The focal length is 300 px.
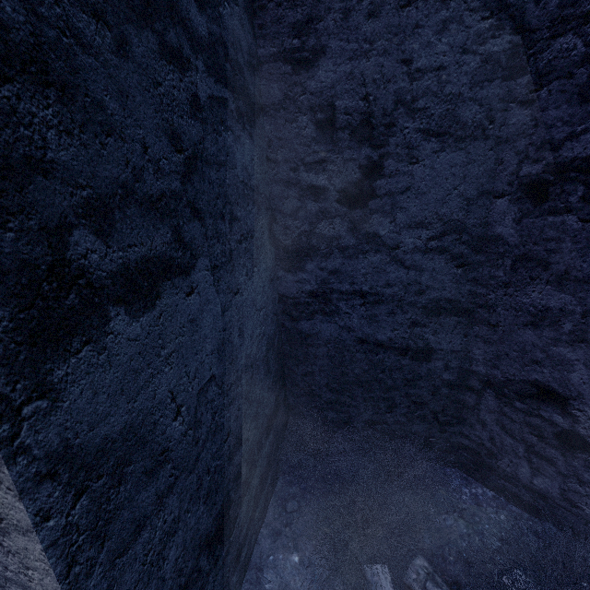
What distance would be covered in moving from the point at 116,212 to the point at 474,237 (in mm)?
2609

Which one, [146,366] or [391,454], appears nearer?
[146,366]

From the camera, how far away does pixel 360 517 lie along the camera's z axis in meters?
2.62

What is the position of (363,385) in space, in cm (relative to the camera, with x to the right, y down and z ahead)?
(74, 98, 320)

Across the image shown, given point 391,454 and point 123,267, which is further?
point 391,454

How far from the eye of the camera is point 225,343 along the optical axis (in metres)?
1.97

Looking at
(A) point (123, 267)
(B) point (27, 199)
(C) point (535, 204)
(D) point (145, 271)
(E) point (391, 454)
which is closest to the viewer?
(B) point (27, 199)

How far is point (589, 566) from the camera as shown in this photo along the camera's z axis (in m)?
2.14

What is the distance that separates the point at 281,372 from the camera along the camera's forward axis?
3258mm

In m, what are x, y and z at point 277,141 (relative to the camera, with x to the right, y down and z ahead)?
(-0.15, -1.39, 2.67)

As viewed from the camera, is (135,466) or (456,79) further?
(456,79)

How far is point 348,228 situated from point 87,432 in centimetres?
238

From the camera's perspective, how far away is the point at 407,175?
2.49 meters

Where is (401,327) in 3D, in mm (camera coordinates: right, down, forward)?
(1047, 322, 2900)

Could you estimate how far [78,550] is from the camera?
981mm

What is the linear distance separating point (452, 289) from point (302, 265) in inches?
55.1

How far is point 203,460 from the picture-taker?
5.64 feet

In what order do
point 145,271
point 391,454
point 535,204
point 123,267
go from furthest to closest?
point 391,454 → point 535,204 → point 145,271 → point 123,267

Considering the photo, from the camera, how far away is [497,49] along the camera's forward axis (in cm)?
211

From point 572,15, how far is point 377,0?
4.13ft

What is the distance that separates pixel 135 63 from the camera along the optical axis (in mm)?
1203

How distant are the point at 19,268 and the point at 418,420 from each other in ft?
11.3

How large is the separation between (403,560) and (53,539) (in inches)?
93.9
